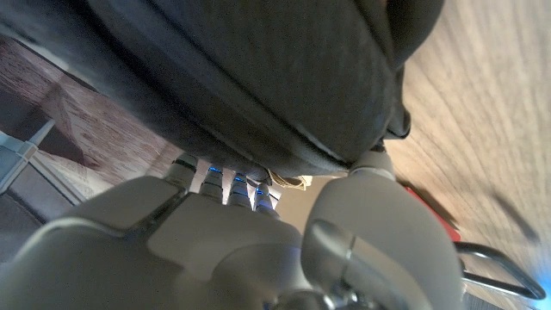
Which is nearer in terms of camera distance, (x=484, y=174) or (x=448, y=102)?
(x=448, y=102)

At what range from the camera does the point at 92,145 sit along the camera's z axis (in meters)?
0.40

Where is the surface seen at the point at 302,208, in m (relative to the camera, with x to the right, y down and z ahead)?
(0.047, 0.069, 0.287)

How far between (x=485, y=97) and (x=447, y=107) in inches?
0.57

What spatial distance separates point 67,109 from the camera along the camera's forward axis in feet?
1.31

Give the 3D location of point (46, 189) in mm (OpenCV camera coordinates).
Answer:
(-429, 53, 364)

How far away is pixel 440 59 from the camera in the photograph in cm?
8.4

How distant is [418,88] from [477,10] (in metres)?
0.04

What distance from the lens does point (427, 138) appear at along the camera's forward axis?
12.9cm

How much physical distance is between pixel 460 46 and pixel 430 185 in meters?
0.14

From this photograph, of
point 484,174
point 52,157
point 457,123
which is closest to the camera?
point 457,123

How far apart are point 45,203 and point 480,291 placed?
37.36 inches

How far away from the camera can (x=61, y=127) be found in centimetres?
38.9

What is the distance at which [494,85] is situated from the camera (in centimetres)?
8.3

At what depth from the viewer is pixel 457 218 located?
20.4 cm

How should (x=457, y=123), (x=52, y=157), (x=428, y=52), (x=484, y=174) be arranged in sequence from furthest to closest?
1. (x=52, y=157)
2. (x=484, y=174)
3. (x=457, y=123)
4. (x=428, y=52)

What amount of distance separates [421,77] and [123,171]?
50.5 cm

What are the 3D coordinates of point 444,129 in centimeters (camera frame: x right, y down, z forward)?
(10.5, -1.7, 11.6)

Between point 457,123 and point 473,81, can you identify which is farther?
point 457,123

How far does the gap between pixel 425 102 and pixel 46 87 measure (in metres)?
0.63

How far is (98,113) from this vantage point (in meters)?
0.41

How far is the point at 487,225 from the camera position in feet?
0.61

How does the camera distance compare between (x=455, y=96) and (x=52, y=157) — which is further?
(x=52, y=157)
